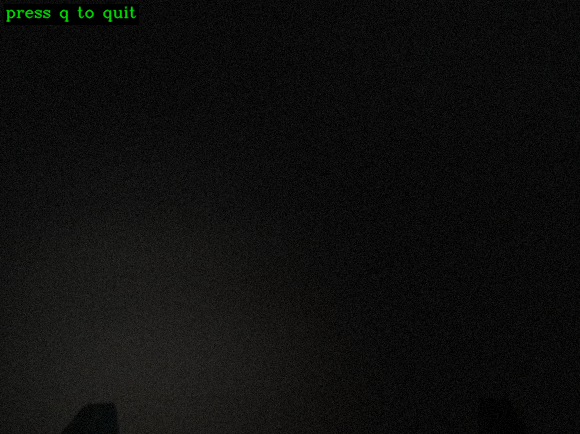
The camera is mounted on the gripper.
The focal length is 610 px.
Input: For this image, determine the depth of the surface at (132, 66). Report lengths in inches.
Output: 24.1
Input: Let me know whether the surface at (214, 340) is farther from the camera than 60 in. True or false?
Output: False
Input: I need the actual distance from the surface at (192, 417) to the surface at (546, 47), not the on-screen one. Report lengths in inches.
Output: 20.7
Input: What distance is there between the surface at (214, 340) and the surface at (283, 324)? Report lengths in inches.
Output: 3.0
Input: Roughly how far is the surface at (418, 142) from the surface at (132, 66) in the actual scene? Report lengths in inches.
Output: 11.5
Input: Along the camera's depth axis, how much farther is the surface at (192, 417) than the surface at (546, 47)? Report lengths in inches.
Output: 4.1
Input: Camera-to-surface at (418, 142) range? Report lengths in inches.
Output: 23.4
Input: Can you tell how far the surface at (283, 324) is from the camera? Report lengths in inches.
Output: 25.3
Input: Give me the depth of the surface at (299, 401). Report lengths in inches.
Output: 25.8
